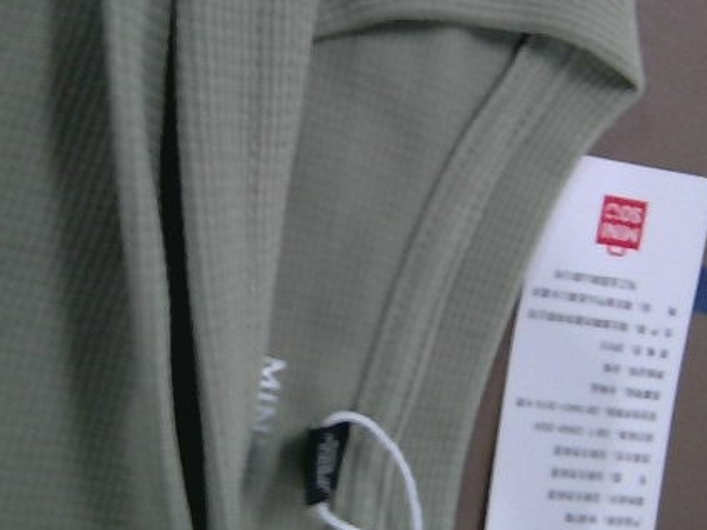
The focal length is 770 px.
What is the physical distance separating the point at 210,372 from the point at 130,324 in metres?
0.020

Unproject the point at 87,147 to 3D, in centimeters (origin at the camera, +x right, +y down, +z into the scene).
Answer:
(-4.6, -2.0, 13.2)

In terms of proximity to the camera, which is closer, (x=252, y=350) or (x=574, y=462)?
(x=252, y=350)

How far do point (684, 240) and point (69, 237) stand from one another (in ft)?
0.409

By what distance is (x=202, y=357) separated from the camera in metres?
0.128

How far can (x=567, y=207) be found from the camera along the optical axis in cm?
16.0

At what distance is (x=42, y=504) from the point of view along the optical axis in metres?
0.133

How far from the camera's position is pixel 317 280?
14.4cm

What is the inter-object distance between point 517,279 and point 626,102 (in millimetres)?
42

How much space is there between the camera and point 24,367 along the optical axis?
132 millimetres

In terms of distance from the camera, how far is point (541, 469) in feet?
0.528

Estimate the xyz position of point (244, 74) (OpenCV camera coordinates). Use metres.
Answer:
(-0.018, -0.032, 0.129)

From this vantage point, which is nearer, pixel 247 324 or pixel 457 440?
pixel 247 324

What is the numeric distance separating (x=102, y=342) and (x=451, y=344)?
66 mm

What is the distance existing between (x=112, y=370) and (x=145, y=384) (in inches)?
0.45

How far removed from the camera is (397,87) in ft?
0.479

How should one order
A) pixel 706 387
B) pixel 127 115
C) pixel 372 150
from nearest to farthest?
pixel 127 115 → pixel 372 150 → pixel 706 387

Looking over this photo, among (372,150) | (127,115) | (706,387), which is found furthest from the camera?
(706,387)

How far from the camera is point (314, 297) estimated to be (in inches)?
5.68

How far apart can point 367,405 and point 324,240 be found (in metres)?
0.033

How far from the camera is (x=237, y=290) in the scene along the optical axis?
5.13 inches

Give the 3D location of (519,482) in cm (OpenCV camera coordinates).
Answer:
(3.4, 4.5, 16.0)
